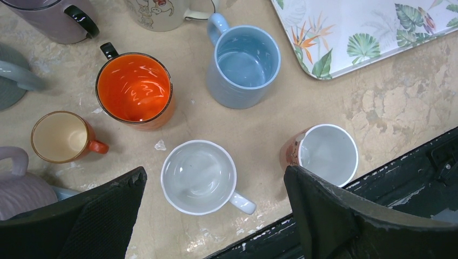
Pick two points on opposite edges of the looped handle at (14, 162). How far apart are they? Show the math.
Actual size ≈ 3.4 cm
Opposite edges: (14, 147), (14, 175)
Apparent size = 175 - 147 = 28 px
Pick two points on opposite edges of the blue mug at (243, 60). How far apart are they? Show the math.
Actual size ≈ 9.4 cm
Opposite edges: (210, 60), (280, 62)
Apparent size = sqrt((280 - 210)^2 + (62 - 60)^2) = 70 px
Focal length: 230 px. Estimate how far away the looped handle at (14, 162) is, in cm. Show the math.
Distance = focal length * actual size / apparent size = 230 * 3.4 / 28 = 27.9 cm
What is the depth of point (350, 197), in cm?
9.3
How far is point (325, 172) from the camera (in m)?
0.328
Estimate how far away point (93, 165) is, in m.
0.332
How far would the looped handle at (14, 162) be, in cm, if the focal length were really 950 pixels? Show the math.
Distance = focal length * actual size / apparent size = 950 * 3.4 / 28 = 115.4 cm
